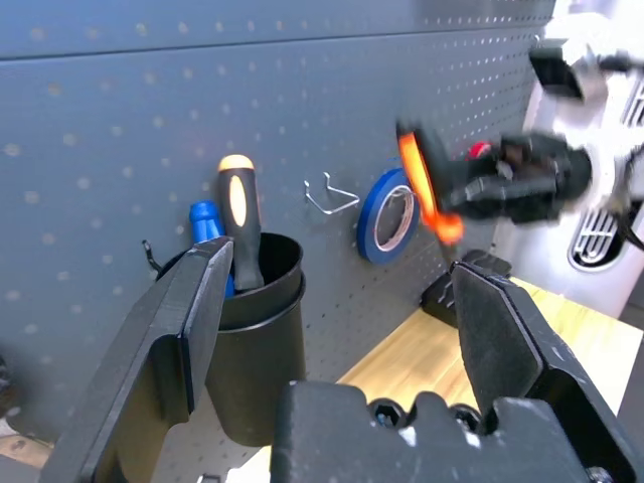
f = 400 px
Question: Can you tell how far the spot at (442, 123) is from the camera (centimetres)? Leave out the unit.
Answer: 49.8

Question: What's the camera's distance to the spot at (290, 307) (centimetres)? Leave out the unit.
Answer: 22.4

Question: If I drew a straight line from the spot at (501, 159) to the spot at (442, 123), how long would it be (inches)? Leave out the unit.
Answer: 7.4

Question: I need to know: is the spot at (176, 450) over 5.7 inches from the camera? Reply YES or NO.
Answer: YES

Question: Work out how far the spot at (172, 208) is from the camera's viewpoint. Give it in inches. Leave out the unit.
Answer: 10.5

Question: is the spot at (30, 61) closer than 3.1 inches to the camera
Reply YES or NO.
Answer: NO

